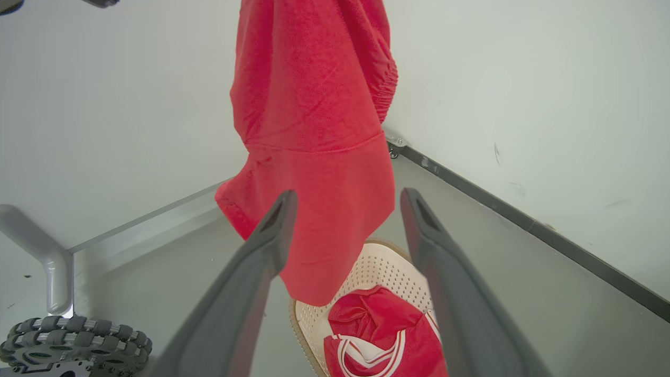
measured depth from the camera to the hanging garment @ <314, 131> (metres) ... 0.17
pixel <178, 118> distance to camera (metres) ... 0.63
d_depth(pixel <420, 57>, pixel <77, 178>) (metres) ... 0.17
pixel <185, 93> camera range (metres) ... 0.61
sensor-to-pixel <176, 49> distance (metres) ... 0.56
